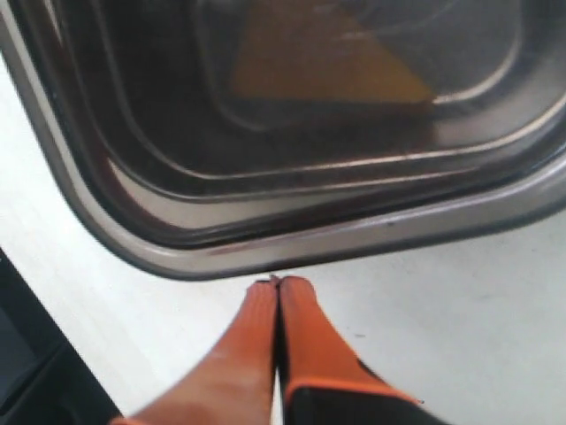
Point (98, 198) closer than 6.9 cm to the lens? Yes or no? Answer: No
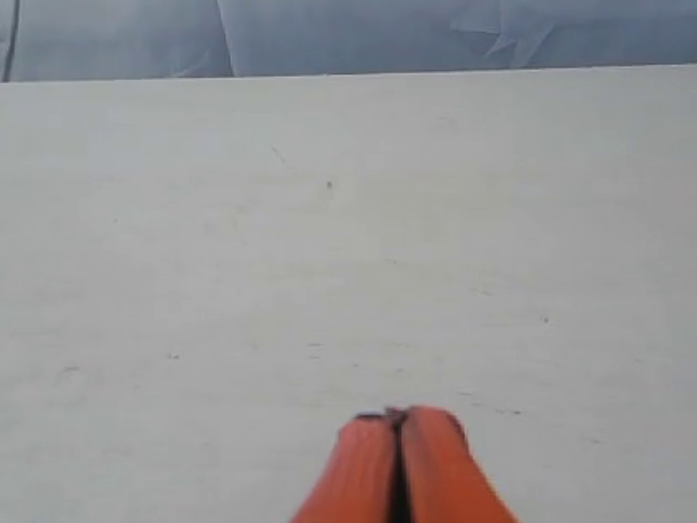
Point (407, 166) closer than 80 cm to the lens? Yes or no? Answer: Yes
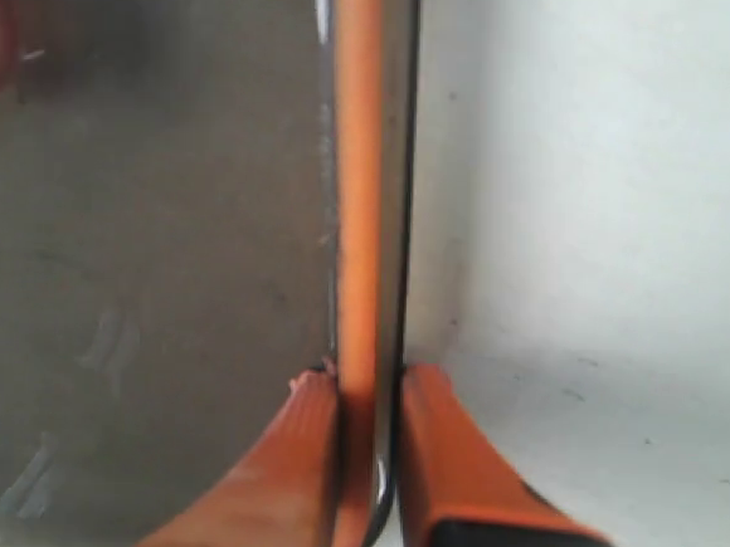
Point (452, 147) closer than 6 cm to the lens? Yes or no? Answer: No
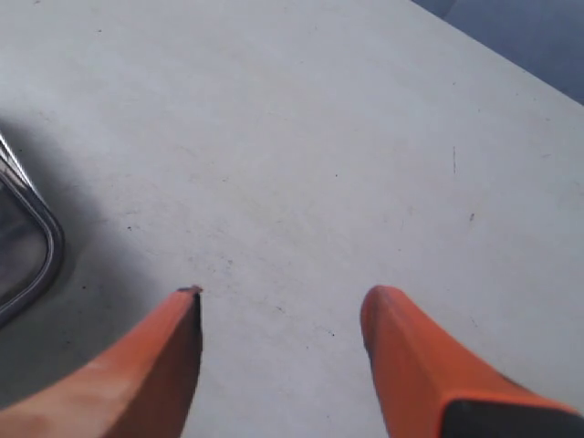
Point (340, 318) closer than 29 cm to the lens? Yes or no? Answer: No
